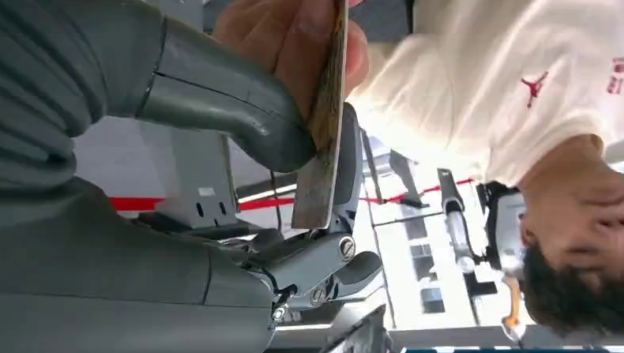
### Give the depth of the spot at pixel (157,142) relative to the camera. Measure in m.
Approximately 1.168 metres.

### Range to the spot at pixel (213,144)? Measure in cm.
The camera is 130.1 centimetres from the spot at pixel (213,144).

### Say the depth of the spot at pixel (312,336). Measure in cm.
Depth: 566.4 centimetres.

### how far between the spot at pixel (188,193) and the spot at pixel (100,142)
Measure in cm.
It's about 229.3 centimetres.

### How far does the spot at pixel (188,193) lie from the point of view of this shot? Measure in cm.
Looks like 111.5 centimetres.

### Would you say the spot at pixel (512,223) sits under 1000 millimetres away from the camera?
no

